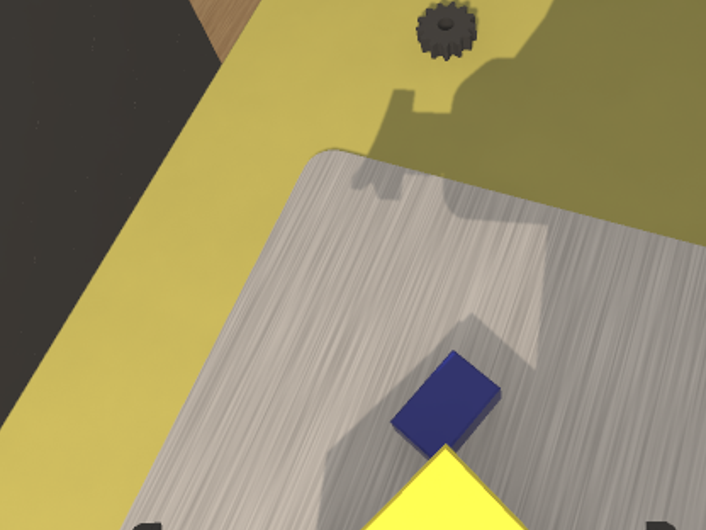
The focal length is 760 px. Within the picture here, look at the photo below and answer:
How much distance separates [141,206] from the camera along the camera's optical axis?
0.405 metres

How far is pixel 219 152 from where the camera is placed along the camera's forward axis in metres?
0.411

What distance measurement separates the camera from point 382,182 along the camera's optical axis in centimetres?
38.1

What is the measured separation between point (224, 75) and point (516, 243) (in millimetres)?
196

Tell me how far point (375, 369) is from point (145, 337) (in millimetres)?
113

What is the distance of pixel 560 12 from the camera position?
0.409m

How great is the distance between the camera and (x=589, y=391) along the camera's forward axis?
32.0 cm

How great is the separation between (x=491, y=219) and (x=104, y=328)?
0.193m

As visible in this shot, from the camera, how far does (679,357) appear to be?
31.8 cm

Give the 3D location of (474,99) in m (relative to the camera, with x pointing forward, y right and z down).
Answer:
(0.395, 0.064, -0.087)

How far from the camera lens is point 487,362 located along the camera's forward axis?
1.092 feet

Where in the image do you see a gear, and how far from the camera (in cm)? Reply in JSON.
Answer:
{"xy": [447, 31], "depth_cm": 40.4}

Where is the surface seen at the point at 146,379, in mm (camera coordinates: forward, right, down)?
(362, -94, 52)

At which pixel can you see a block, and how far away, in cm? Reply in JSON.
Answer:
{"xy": [447, 406], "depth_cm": 31.1}

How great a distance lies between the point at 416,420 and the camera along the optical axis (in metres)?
0.311
